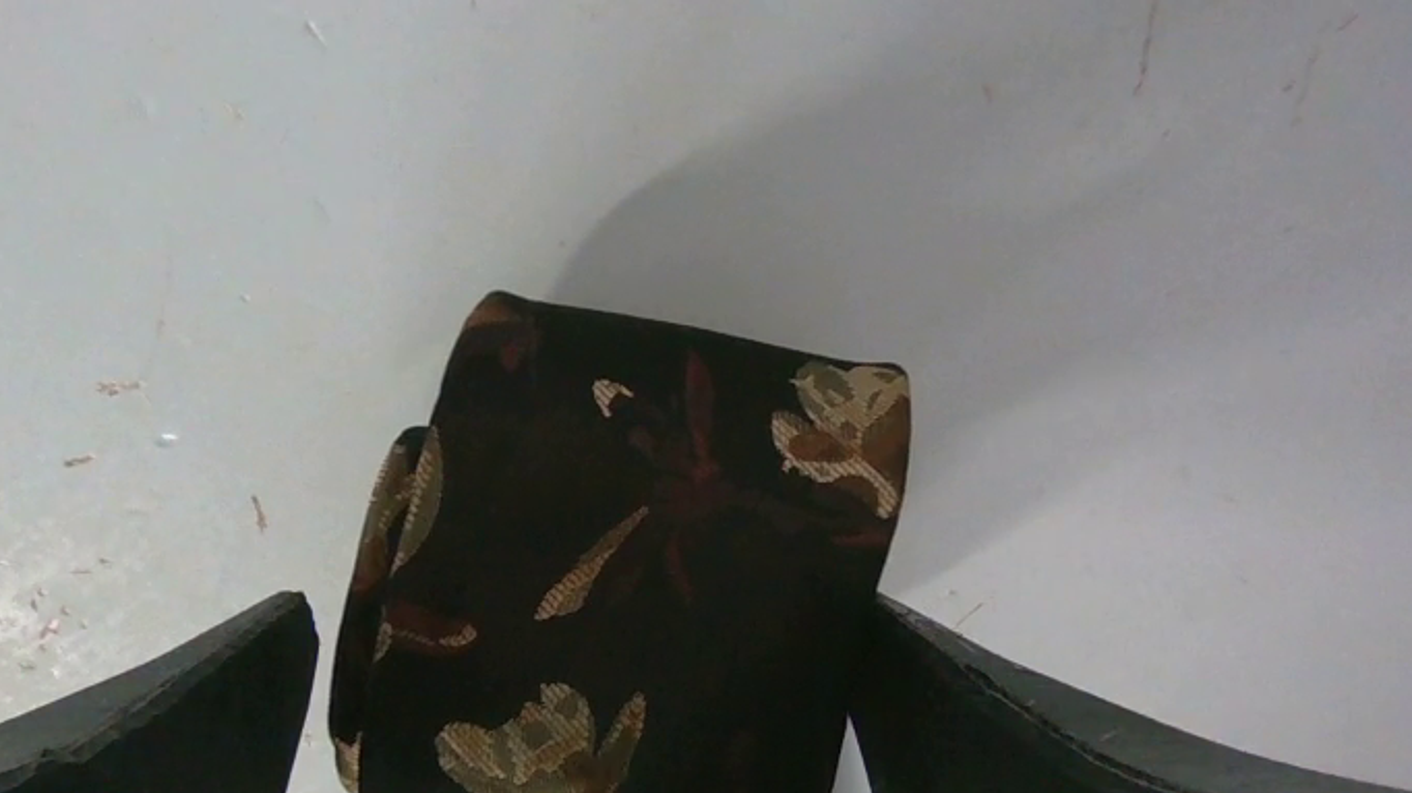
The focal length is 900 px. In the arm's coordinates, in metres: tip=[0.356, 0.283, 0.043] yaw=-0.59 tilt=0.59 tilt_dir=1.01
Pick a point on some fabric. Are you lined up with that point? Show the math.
Fabric: at (630, 512)
Where the gripper would land: (570, 605)
Error right in the picture ≈ 0.009 m
Error up in the picture ≈ 0.026 m
Picture right, in the arm's axes = (cos(yaw), sin(yaw)) = (cos(-0.59), sin(-0.59)) = (0.831, -0.556)
Picture up, in the arm's axes = (-sin(yaw), cos(yaw)) = (0.556, 0.831)
Move = error right * picture right + error up * picture up = 0.009 * (0.831, -0.556) + 0.026 * (0.556, 0.831) = (0.022, 0.017) m
New position = tip + move = (0.356, 0.283) + (0.022, 0.017) = (0.378, 0.300) m
Length of the move = sqrt(0.022^2 + 0.017^2) = 0.028 m
Lined up (within 0.02 m)? 0.028 >= 0.02, so no
